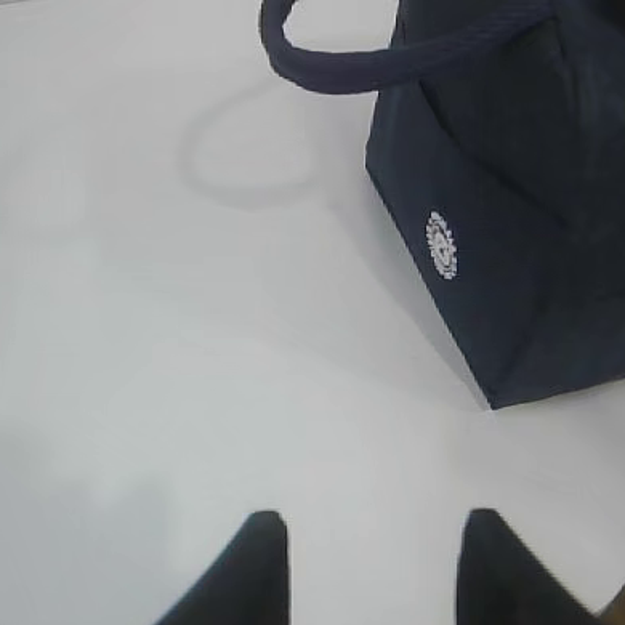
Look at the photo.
Is the gripper lined up with the bag at 566,193 to within 3 cm?
no
What's the distance from my viewpoint to the bag at 566,193 (centimetres)? Digits only.
30.4
